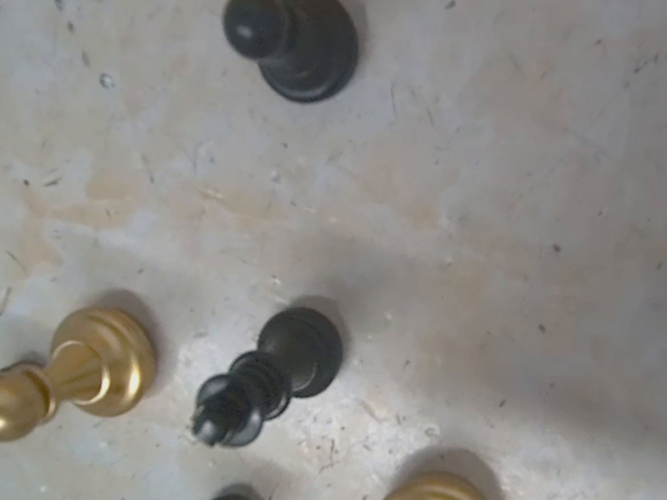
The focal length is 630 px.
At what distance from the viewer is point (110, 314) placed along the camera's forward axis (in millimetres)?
160

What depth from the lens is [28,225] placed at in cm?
16.9

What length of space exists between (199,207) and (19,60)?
5.3 centimetres

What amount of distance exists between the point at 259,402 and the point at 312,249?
0.040 meters

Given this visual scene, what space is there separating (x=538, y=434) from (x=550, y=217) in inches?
1.79

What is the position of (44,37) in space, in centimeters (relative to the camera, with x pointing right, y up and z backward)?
(-6.4, 4.5, -15.8)

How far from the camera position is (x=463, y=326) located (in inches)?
5.39

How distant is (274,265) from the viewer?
149 mm

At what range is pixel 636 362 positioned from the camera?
0.413 ft

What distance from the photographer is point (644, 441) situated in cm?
12.8

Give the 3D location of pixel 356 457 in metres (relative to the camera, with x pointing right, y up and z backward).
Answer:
(0.006, -0.047, -0.151)

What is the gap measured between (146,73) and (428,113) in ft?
0.213

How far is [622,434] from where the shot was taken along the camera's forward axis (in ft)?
0.423

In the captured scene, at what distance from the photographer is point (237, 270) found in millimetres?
152

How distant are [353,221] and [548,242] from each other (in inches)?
1.67

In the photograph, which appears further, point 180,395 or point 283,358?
point 180,395

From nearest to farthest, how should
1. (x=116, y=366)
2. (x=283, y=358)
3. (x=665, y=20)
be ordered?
(x=665, y=20) < (x=283, y=358) < (x=116, y=366)

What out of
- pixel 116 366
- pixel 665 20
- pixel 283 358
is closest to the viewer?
pixel 665 20

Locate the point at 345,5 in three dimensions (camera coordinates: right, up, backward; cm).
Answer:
(0.3, 4.7, -13.4)

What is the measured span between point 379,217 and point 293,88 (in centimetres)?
3.1

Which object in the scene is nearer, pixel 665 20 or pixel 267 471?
pixel 665 20

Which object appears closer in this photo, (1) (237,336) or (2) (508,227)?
(2) (508,227)

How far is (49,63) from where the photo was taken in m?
0.159
